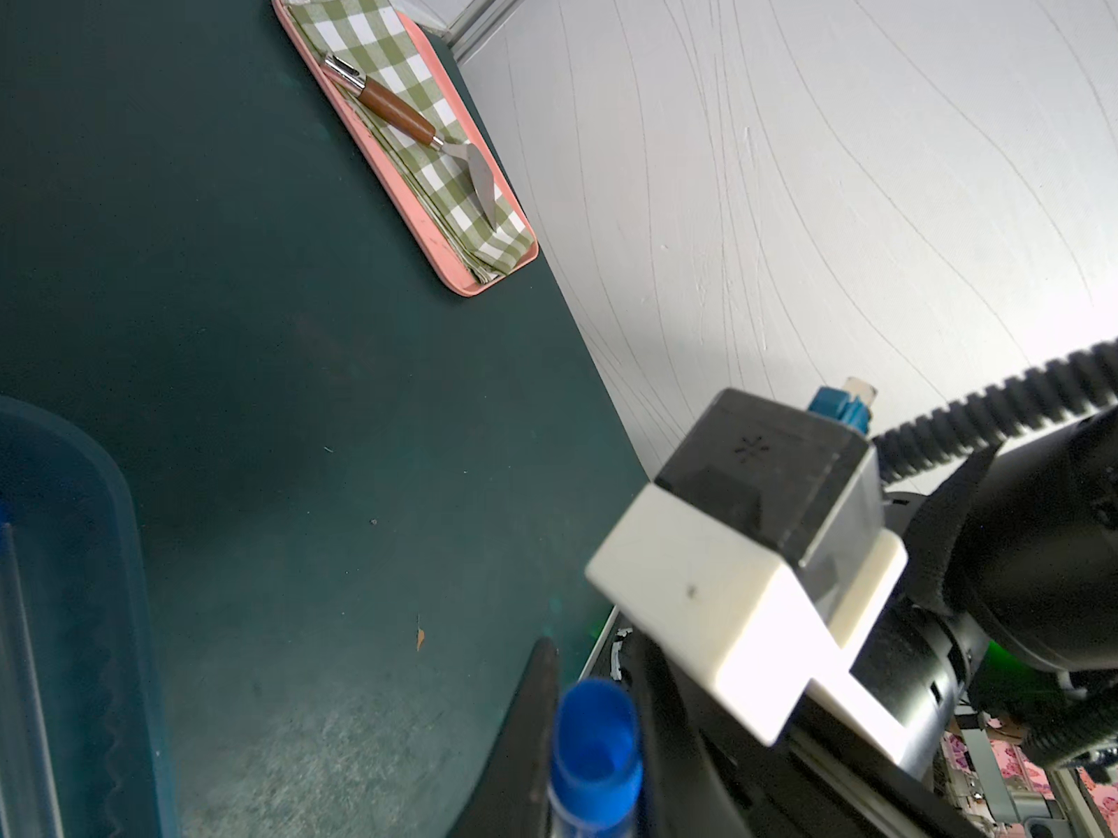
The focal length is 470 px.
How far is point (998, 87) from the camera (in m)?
0.47
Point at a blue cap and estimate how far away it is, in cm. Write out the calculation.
Pixel: (595, 734)
Endpoints: (551, 754), (640, 754)
Size in pixels = 640 - 551 = 89 px
Physical size ≈ 1.3 cm
Depth = focal length * physical size / size in pixels = 470 * 1.3 / 89 = 6.9 cm
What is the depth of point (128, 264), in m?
0.27
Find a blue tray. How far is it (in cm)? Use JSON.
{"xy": [97, 603], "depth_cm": 19.1}
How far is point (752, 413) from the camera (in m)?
0.08
